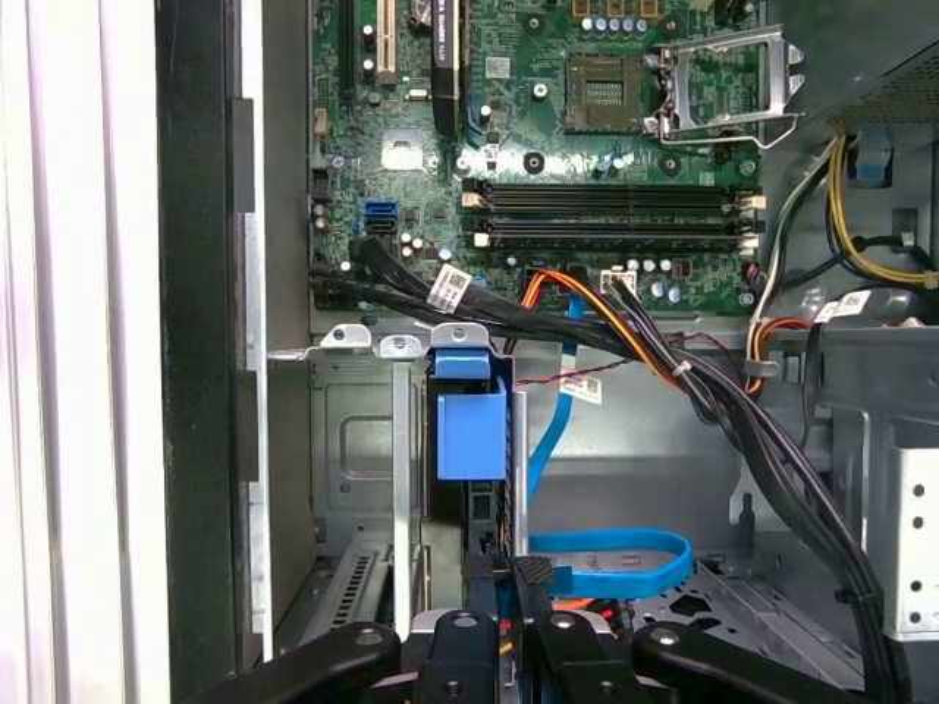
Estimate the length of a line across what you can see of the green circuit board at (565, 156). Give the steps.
Real span ≈ 24.6 cm
Edge pixels: (310, 156), (757, 156)
Span in pixels = 757 − 310 = 447 px
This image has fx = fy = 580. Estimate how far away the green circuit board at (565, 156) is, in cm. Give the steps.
Distance from the camera = focal length × real span / span in pixels = 580 × 24.6 / 447 = 31.9 cm
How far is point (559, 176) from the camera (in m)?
0.317
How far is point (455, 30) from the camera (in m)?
0.243
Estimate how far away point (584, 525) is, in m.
0.343
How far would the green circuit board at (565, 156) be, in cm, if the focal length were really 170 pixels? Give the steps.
Distance from the camera = focal length × real span / span in pixels = 170 × 24.6 / 447 = 9.4 cm
